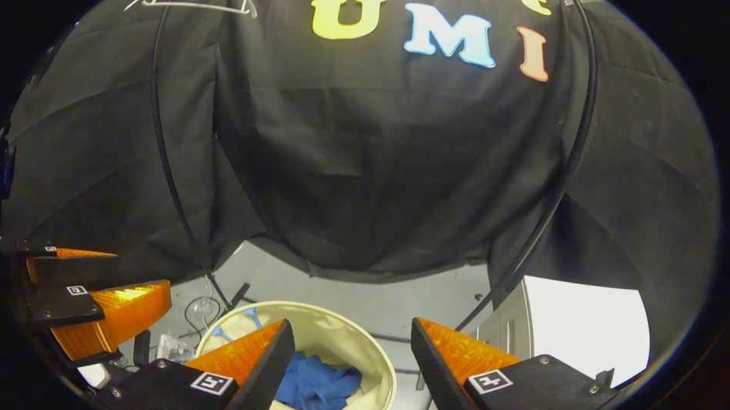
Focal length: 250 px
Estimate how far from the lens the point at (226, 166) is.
0.917 m
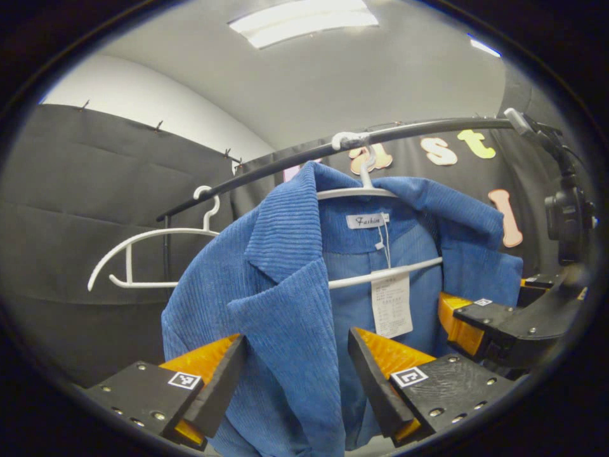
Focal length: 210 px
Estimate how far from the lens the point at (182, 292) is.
0.131 m
